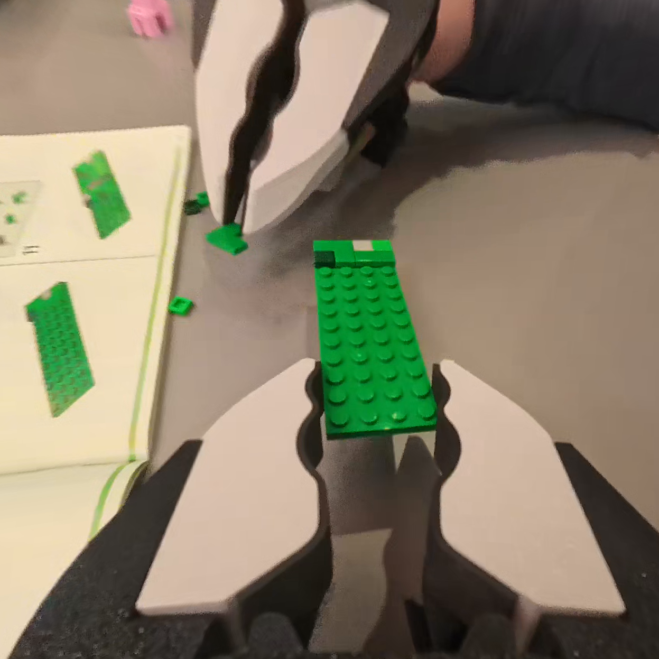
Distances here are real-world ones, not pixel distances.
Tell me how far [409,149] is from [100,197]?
0.170 m

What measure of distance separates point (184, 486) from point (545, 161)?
0.877 feet

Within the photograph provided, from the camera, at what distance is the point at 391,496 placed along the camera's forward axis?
14.7 cm

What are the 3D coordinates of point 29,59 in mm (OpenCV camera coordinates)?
(-191, -171, 335)

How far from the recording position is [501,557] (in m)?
0.061

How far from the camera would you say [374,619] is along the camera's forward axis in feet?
0.406

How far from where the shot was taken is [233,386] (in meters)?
0.179

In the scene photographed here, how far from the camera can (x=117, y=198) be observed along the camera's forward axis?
9.77 inches

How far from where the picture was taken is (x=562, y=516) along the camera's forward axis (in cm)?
6.8

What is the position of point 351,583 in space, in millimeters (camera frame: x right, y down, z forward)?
(7, 85, 131)

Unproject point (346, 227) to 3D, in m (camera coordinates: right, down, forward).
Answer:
(0.011, -0.050, 0.231)

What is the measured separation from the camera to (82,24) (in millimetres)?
363

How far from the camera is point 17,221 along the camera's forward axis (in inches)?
9.47

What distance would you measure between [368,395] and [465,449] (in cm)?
3.9

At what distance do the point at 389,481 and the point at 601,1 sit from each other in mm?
269

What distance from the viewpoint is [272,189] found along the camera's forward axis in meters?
0.182
